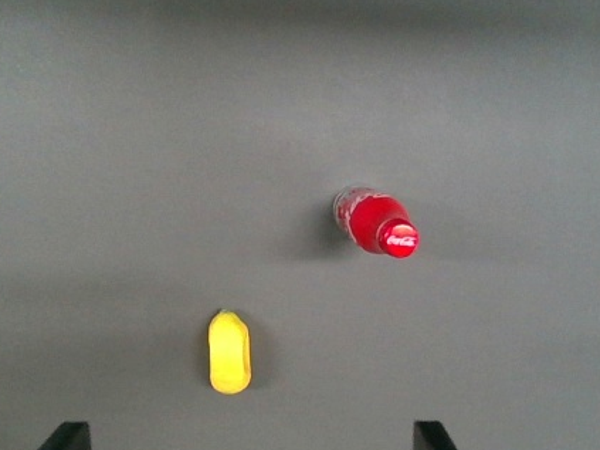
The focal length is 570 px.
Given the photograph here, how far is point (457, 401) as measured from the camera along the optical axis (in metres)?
0.647

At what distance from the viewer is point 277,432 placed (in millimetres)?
634

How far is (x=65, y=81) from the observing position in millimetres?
556

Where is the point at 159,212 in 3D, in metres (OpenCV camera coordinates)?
(-0.146, -0.013, 0.583)

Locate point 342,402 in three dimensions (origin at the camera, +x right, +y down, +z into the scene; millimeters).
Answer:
(48, 201, 634)

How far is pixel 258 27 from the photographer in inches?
22.23

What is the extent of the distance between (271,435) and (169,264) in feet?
0.748

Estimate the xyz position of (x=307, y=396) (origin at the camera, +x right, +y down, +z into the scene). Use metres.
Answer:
(0.008, 0.194, 0.629)

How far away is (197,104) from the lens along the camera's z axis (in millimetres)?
570

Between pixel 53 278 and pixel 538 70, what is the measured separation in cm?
54.9

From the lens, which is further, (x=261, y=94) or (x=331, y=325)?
(x=331, y=325)

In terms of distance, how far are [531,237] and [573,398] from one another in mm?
203

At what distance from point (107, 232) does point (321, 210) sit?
8.86 inches

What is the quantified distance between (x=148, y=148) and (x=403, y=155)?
264 mm

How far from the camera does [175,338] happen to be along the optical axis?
60.6 centimetres

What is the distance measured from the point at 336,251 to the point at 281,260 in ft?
0.197

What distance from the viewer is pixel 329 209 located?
599mm

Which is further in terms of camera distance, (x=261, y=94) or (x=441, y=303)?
(x=441, y=303)

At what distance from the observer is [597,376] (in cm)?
65.8

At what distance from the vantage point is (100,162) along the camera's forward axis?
0.570 metres
